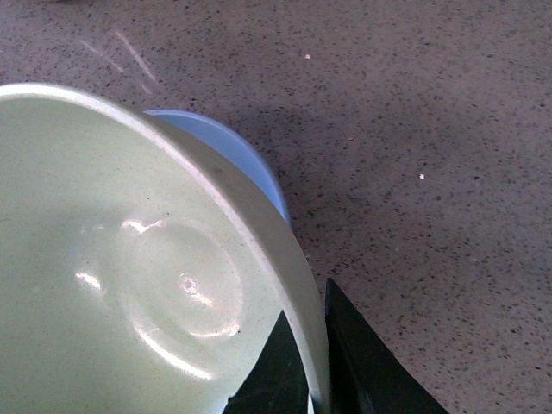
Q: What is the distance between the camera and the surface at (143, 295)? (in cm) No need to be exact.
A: 14 centimeters
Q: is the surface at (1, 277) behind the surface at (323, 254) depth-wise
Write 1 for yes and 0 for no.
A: 0
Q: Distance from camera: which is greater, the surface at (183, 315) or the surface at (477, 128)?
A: the surface at (477, 128)
